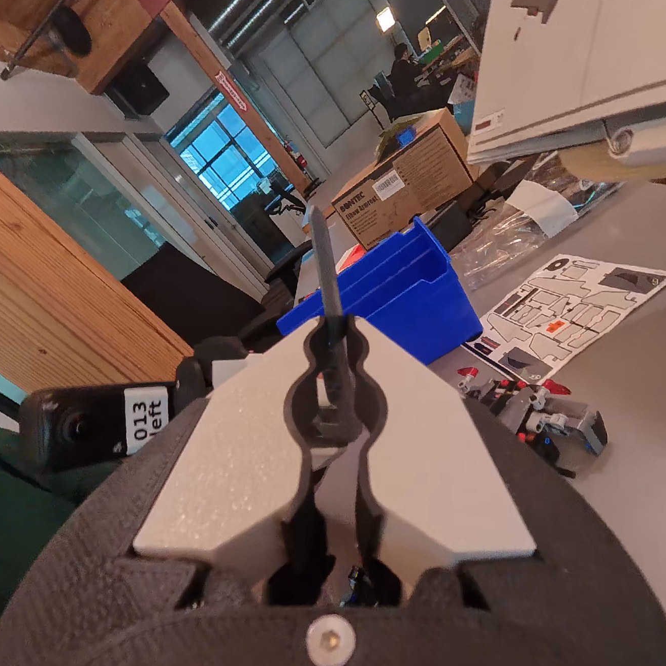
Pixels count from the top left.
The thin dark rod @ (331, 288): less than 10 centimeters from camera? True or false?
false
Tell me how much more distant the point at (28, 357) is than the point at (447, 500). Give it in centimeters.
56.2 centimeters more distance.
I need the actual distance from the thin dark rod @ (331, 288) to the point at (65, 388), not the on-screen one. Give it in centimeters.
Estimated: 17.2 centimeters.
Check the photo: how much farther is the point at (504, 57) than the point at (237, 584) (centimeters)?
I'd say 24.1 centimeters.
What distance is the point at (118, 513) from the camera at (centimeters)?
It's roughly 6.7 centimeters from the lens.
